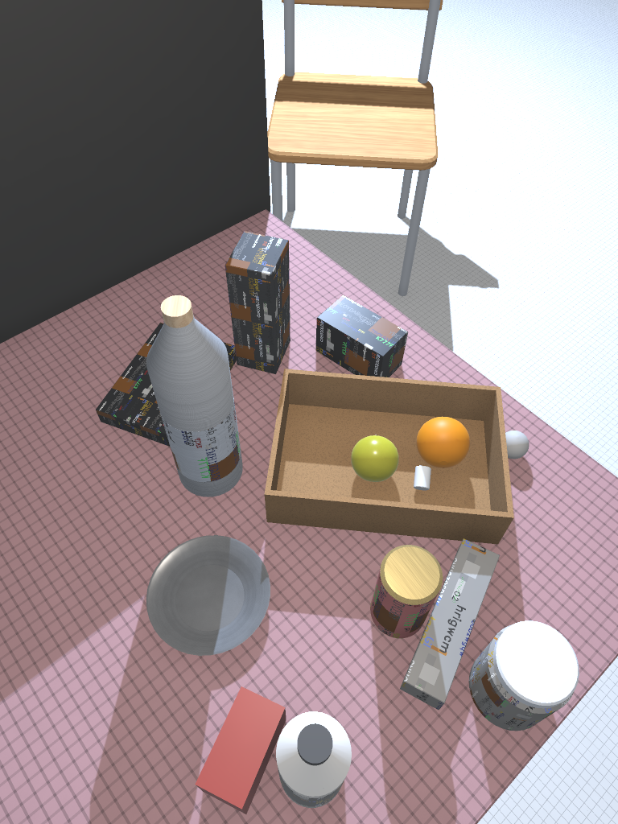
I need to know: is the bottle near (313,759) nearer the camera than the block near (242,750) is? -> yes
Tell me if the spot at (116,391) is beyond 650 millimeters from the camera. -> yes
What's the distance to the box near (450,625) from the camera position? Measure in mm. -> about 721 millimeters
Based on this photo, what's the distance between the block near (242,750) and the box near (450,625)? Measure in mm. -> about 261 millimeters
